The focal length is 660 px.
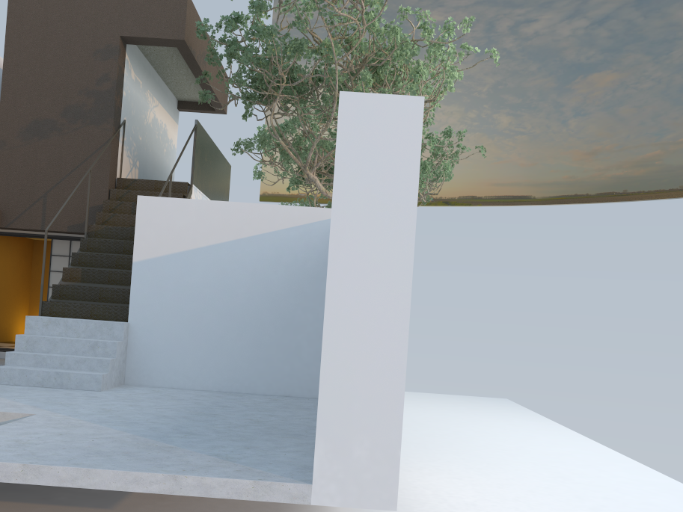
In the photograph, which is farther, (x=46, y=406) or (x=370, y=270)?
(x=46, y=406)

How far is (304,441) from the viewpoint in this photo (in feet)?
16.1

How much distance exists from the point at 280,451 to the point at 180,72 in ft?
30.5

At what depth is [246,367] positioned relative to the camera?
768 centimetres

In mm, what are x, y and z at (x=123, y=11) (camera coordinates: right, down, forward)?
(-3319, -3700, 10318)

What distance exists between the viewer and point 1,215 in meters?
10.0

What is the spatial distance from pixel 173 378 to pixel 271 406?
5.21 ft

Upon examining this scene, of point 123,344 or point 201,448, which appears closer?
point 201,448

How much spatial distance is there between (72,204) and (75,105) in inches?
59.5

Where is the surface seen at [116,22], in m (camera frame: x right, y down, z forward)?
(-3.42, -3.54, 10.31)

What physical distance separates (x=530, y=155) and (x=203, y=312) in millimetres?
14890

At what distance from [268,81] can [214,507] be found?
247 inches

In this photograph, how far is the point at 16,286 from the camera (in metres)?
12.8

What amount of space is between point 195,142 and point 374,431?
25.9ft

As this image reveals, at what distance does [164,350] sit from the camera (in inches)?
303

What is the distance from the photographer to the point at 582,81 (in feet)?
64.6

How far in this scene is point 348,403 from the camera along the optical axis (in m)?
3.68

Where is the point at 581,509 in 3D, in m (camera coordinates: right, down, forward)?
(2.36, 2.49, 6.33)

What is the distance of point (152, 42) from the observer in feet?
34.4

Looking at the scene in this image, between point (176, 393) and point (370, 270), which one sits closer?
point (370, 270)

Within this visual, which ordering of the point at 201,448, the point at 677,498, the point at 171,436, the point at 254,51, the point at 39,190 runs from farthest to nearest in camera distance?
1. the point at 39,190
2. the point at 254,51
3. the point at 677,498
4. the point at 171,436
5. the point at 201,448

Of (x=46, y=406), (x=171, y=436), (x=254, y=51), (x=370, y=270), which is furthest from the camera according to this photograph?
(x=254, y=51)

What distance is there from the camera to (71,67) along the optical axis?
33.6ft
